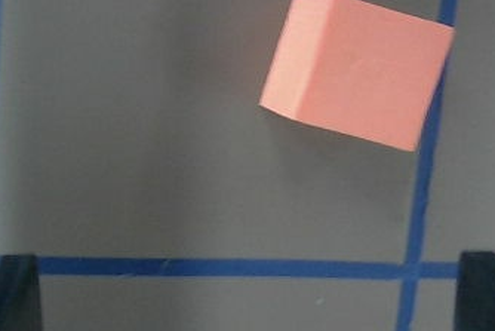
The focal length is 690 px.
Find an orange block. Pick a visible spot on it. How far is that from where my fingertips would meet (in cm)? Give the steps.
Where the fingertips would meet: at (246, 273), depth ≈ 15.9 cm
Orange block: at (356, 69), depth ≈ 31.2 cm
Ahead = object depth - fingertip depth = 31.2 - 15.9 = 15.3 cm
Right of the fingertips ≈ 6.1 cm
Down from the fingertips ≈ -5.5 cm
Straight-line distance = √(ahead² + right² + down²) = √(15.3² + 6.1² + (-5.5)²) = 17.4 cm
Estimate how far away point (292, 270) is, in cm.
38.4
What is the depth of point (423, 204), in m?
0.390
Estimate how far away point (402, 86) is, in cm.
31.6
